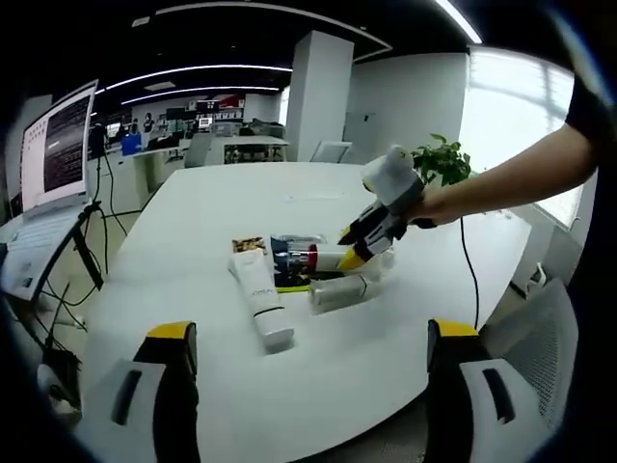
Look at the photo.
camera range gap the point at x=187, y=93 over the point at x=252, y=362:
395.3 centimeters.
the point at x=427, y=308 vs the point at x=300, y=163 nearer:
The point at x=427, y=308.
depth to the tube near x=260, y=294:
25.3 centimeters.
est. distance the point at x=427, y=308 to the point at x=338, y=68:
337.4 centimeters.
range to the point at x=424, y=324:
25.9 centimeters.
